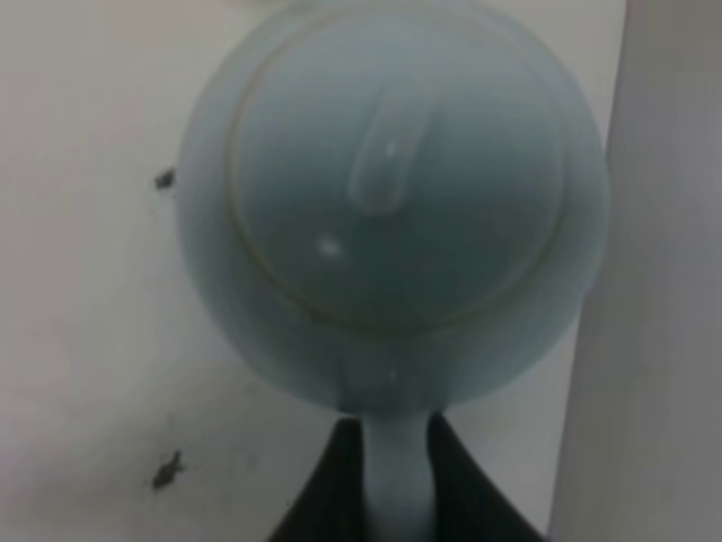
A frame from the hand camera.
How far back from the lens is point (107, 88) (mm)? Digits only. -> 168
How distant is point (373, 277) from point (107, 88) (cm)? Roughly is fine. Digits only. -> 8
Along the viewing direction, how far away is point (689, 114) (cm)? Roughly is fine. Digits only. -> 31
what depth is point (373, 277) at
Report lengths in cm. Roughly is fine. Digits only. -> 19
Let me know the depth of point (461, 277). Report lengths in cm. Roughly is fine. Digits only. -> 20
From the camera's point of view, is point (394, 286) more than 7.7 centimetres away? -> Yes
